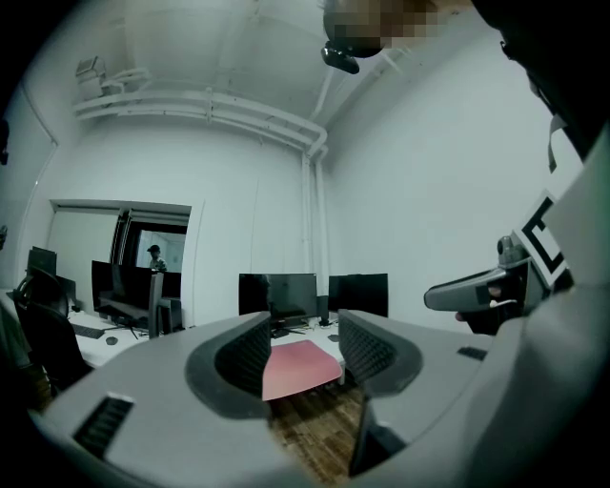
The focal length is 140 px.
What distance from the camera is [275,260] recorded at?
133.7 centimetres

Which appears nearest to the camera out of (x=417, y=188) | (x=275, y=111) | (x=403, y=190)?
(x=417, y=188)

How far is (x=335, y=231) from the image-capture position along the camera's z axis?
1706 millimetres

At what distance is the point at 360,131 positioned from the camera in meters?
1.481

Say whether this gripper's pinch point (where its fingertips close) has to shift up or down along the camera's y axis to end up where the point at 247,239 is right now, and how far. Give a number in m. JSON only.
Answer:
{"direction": "up", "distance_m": 0.088}

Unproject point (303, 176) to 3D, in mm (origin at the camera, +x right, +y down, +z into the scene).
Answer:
(-26, -810, 1648)

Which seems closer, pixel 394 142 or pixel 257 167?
pixel 394 142

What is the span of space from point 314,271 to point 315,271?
0.027 metres

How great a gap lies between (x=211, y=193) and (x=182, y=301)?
96.8 centimetres

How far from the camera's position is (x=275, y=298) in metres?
1.034

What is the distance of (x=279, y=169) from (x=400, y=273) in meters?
1.645

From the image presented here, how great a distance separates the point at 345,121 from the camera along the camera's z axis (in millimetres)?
1742

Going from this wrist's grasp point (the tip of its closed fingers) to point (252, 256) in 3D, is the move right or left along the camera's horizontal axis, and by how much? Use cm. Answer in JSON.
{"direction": "left", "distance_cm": 48.8}

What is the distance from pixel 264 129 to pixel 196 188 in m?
1.033

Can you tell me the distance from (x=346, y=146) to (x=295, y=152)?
0.696 meters

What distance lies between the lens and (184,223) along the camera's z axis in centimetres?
114.3

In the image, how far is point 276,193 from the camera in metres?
1.488

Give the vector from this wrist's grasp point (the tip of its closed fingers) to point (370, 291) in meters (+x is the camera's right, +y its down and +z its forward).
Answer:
(0.469, 0.301, 0.872)

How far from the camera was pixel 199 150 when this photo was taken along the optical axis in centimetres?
115.5

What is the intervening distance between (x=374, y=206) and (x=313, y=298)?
103.9cm

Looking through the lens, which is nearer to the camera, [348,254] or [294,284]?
[294,284]

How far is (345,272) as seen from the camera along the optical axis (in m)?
1.530

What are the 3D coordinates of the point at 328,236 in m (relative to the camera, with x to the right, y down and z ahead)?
(0.260, -0.077, 1.637)

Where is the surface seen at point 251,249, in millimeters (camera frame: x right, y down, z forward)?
(-493, 52, 1248)

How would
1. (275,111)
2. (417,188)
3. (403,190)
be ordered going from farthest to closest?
(275,111)
(403,190)
(417,188)

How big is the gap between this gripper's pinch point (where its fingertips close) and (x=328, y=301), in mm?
1265
